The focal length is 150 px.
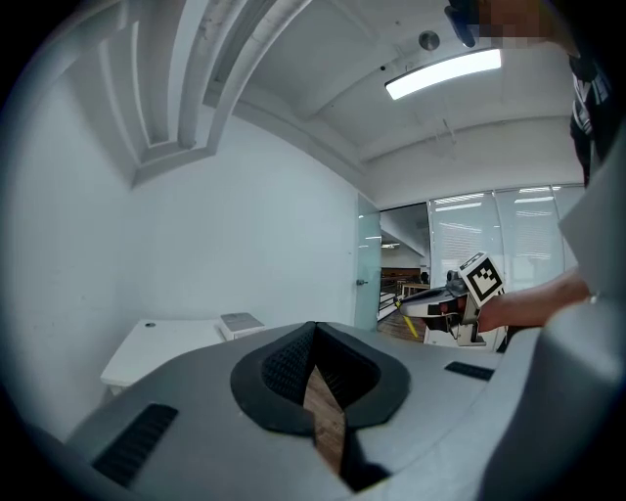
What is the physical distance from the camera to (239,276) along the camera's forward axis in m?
1.067

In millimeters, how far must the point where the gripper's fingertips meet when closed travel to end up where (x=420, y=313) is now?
245

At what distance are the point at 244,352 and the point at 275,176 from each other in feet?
4.910

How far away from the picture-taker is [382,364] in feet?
0.172

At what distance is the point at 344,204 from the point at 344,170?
33.37 inches

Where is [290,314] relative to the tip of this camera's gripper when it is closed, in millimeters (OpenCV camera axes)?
(-244, 571, 1236)

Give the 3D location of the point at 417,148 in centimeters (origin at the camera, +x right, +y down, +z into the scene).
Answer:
(189.5, -188.3, 207.9)

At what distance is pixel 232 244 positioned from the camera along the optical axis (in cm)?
104.5

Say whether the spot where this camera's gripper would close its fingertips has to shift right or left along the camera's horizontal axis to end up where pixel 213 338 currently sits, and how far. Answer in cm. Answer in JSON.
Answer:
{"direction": "left", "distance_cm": 55.4}

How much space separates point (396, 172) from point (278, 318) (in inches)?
119.87

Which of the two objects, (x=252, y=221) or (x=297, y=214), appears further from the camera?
(x=297, y=214)

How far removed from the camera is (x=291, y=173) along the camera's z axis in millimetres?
1437

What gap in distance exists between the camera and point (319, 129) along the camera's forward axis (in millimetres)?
1929

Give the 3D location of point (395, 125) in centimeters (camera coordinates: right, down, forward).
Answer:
(138.8, -213.2, 189.2)

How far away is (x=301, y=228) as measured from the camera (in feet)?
4.908

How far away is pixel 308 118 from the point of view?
1.759 meters

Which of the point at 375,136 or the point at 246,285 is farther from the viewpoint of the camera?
the point at 375,136

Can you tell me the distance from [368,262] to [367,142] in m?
2.302

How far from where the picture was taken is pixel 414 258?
491.7cm

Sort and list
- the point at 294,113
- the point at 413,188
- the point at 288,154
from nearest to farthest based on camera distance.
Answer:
the point at 288,154 → the point at 294,113 → the point at 413,188

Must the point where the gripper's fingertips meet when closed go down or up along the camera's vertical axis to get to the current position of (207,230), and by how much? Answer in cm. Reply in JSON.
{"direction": "up", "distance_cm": 19.5}

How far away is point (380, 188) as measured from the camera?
8.688 feet

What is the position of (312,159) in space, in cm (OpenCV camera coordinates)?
(-2.4, -112.1, 164.9)

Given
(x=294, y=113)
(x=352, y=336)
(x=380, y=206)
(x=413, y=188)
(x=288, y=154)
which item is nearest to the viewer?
(x=352, y=336)

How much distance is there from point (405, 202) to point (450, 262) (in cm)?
125.6

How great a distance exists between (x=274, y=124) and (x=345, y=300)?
245.7 centimetres

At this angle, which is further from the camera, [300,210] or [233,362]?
[300,210]
